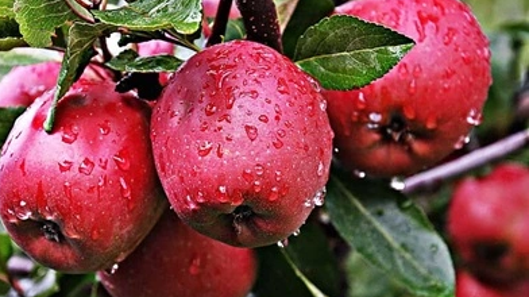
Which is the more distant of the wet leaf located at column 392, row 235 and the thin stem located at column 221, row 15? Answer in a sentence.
Between the wet leaf located at column 392, row 235 and the thin stem located at column 221, row 15, the object deeper in the scene is the wet leaf.
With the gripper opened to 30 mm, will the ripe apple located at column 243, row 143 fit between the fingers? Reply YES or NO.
NO
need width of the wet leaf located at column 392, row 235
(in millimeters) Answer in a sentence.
The breadth of the wet leaf located at column 392, row 235 is about 33 mm.
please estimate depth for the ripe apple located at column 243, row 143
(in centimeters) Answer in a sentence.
Measured from the camera, the ripe apple located at column 243, row 143 is 49.5 cm away.
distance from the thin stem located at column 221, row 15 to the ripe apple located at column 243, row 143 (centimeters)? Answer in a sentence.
Between the thin stem located at column 221, row 15 and the ripe apple located at column 243, row 143, the distance is 7.7 cm.
